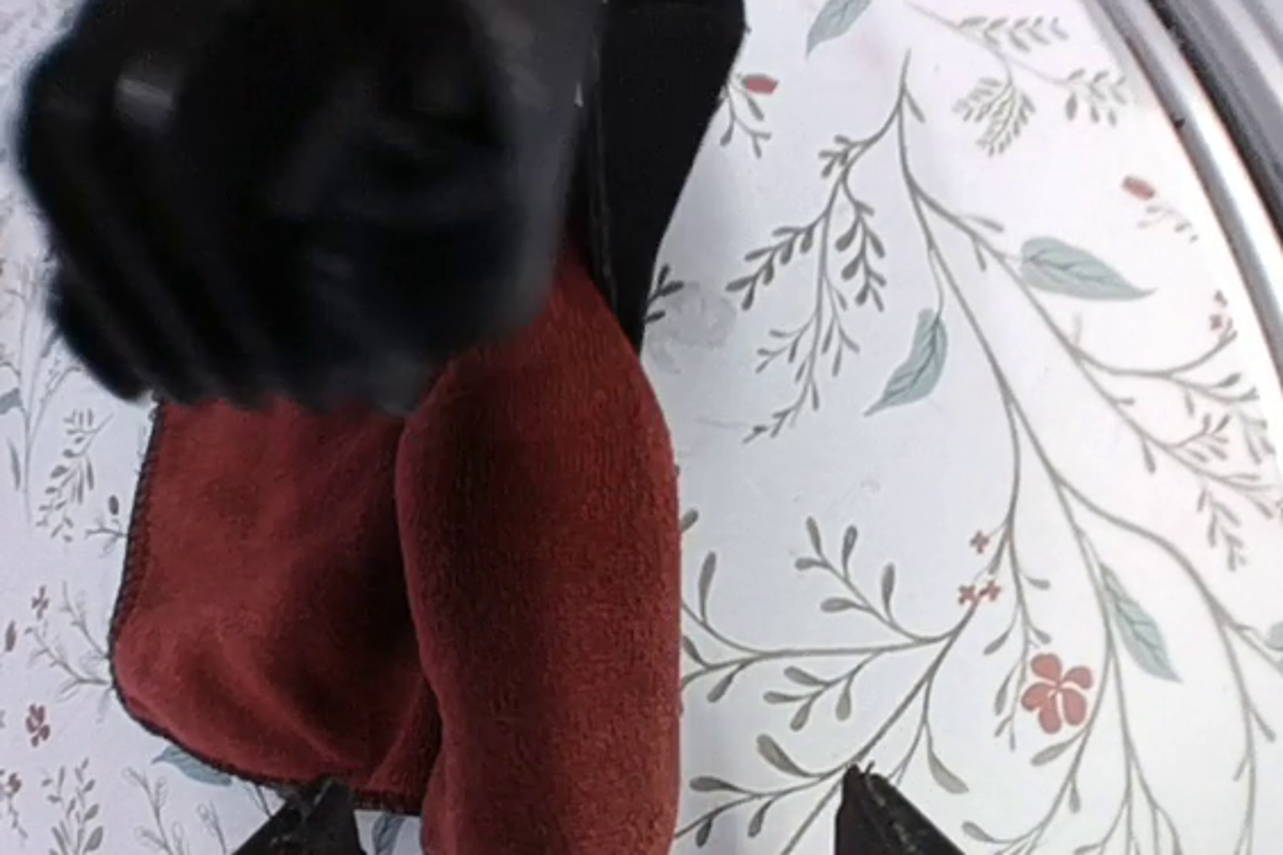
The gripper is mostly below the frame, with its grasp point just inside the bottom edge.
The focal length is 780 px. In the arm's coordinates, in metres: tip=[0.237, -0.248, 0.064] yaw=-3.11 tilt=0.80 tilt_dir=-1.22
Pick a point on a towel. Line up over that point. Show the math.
Towel: at (422, 607)
Going straight down, the gripper lands at: (631, 798)
Error right in the image ≈ -0.034 m
Error up in the image ≈ 0.030 m
Image right, in the arm's axes = (cos(yaw), sin(yaw)) = (cos(-3.11), sin(-3.11)) = (-1.000, -0.032)
Image up, in the arm's axes = (-sin(yaw), cos(yaw)) = (0.032, -1.000)
Move = error right × image right + error up × image up = -0.034 × (-1.000, -0.032) + 0.030 × (0.032, -1.000) = (0.035, -0.029) m
Goal = tip + move = (0.237, -0.248) + (0.035, -0.029) = (0.272, -0.277) m
Length of the move = √(0.035² + (-0.029)²) = 0.045 m
Lined up before moving (within 0.02 m)? 0.045 ≥ 0.02, so no
